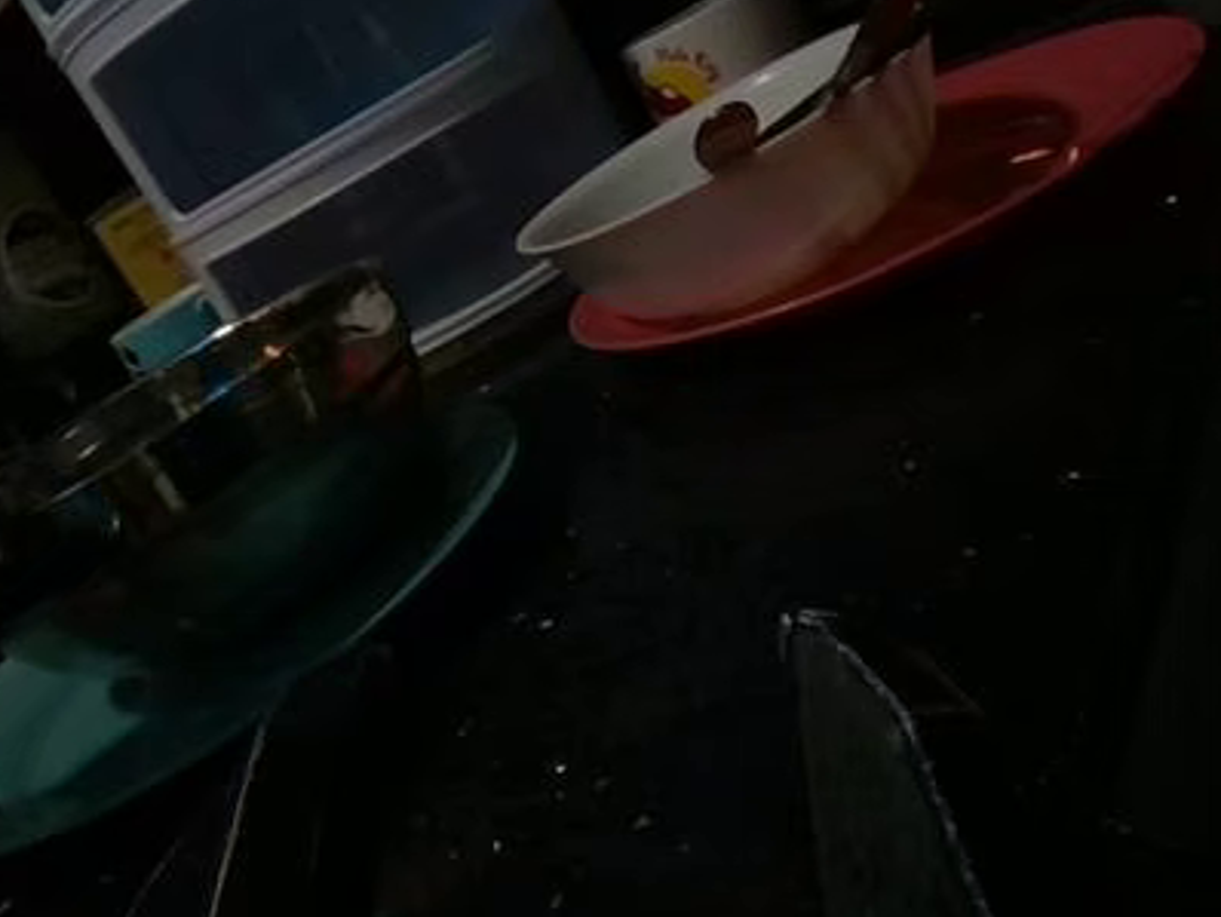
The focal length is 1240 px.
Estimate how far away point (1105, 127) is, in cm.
33.4
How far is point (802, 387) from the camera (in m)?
0.322
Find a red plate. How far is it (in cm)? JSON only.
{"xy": [1023, 115], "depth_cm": 39.0}
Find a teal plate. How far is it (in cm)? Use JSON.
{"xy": [47, 749], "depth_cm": 35.7}
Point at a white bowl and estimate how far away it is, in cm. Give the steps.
Pixel: (661, 237)
Edges: (582, 287), (934, 86)
Apparent span = √((934 − 582)² + (287 − 86)²) = 405 px
Real span ≈ 11.9 cm
Depth = focal length × real span ÷ apparent span = 1240 × 11.9 ÷ 405 = 36.4 cm
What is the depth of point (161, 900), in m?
0.076
